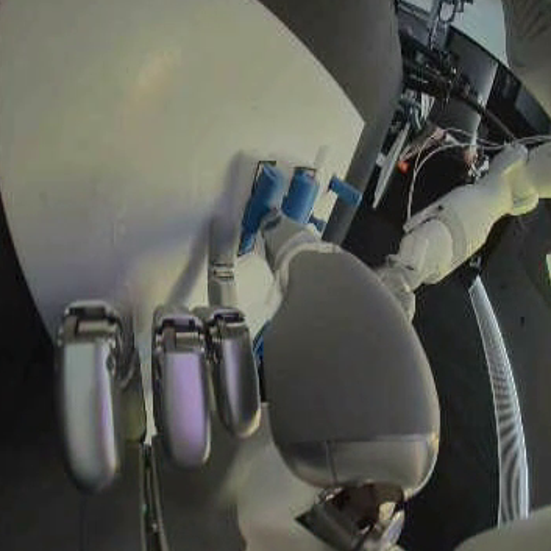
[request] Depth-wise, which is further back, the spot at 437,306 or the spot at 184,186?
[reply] the spot at 437,306
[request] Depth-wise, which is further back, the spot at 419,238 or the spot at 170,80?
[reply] the spot at 419,238
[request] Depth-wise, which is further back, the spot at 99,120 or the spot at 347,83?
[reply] the spot at 347,83
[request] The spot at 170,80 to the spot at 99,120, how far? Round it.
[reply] 3 cm
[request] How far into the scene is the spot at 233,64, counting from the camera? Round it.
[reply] 8 cm
